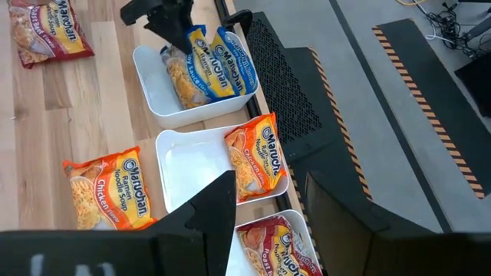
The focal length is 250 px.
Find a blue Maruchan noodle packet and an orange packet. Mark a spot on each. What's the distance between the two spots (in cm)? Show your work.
Blue Maruchan noodle packet: at (229, 52), depth ≈ 44.2 cm
Orange packet: at (111, 202), depth ≈ 37.5 cm
Offset across the image ≈ 30.5 cm
Depth offset = 44.2 − 37.5 = 6.7 cm
Straight-line distance = √(offset across the image² + depth offset²) = √(30.5² + 6.7²) = 31.2 cm
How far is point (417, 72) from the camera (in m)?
2.019
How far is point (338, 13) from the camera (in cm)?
203.6
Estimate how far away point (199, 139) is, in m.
0.452
